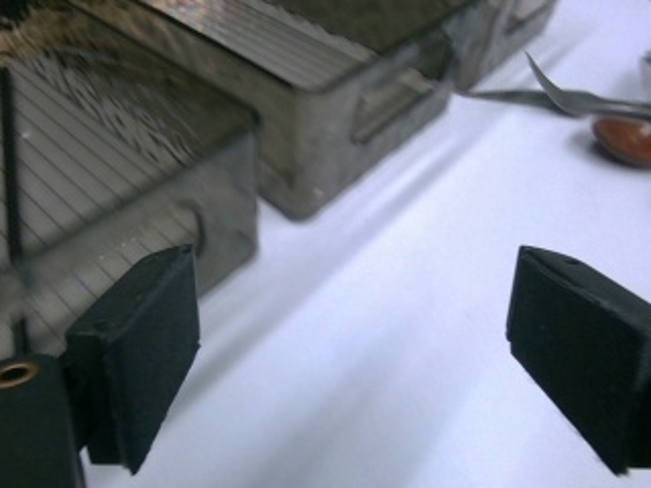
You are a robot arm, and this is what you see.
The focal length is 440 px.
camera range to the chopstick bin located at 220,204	0.162 meters
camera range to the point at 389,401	0.174 meters
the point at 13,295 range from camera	0.113 meters
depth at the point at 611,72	0.350 meters
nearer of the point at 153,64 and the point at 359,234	The point at 153,64
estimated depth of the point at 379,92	0.204 meters
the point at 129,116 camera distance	0.227 meters
